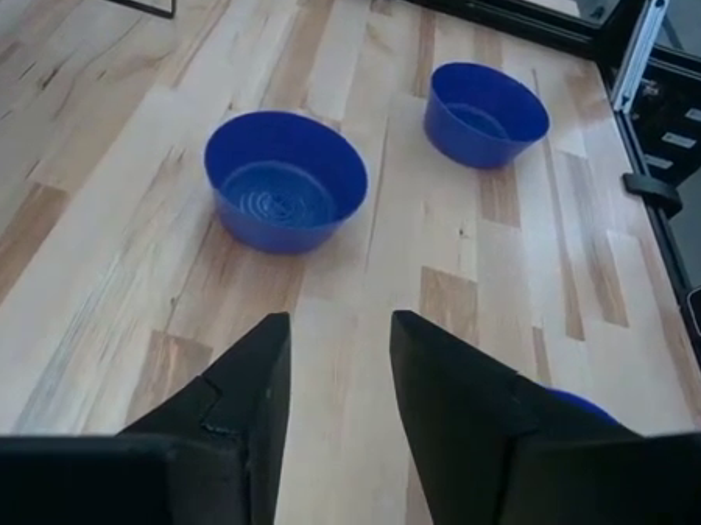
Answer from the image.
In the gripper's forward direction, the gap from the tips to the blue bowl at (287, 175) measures 0.328 metres.
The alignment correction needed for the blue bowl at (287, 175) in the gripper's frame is 0.021 metres left and 0.032 metres down.
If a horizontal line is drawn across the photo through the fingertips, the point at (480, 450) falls below it.
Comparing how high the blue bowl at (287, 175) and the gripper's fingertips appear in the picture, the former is higher.
